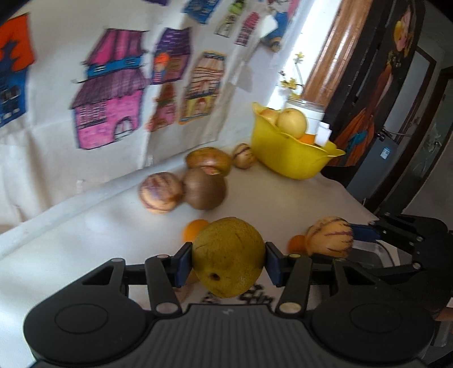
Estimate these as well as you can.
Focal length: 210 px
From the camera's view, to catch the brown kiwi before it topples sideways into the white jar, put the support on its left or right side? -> right
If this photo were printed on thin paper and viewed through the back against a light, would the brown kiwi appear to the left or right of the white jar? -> right
